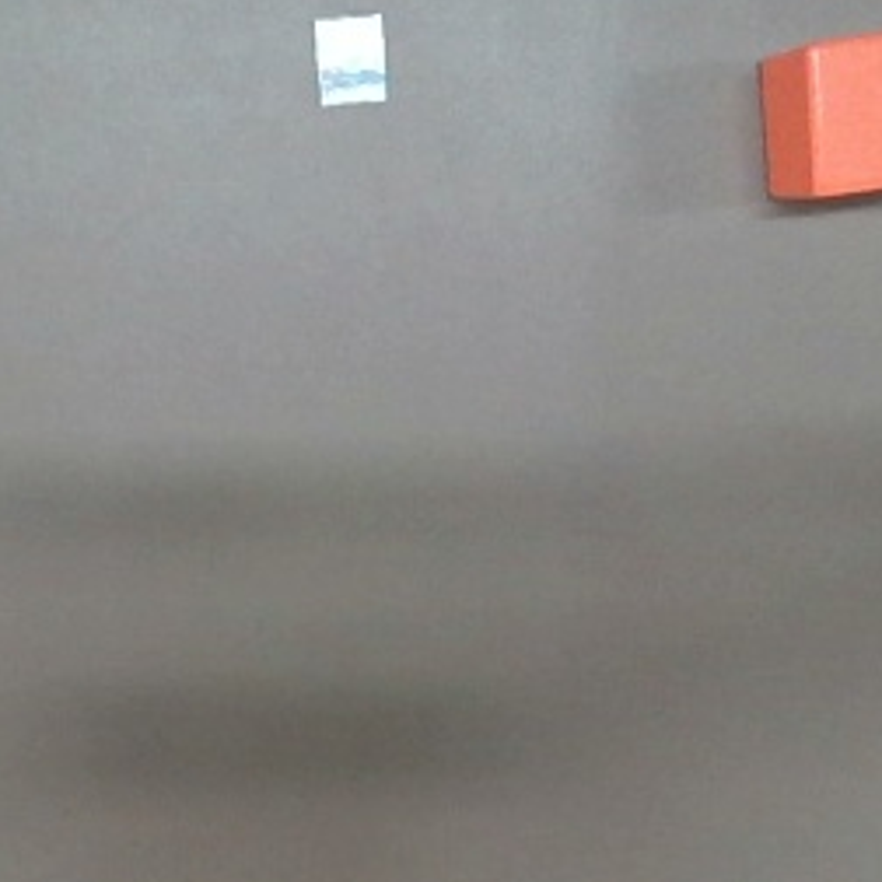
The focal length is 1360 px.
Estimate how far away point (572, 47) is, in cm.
48.6
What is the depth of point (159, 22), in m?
0.483
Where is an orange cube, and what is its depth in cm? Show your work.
Location: (855, 106)
Opposite edges: (853, 35), (873, 191)
Span in pixels = sqrt((873 - 853)^2 + (191 - 35)^2) = 157 px
Real span: about 5.1 cm
Depth = focal length * real span / span in pixels = 1360 * 5.1 / 157 = 44.2 cm
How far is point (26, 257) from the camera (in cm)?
50.3
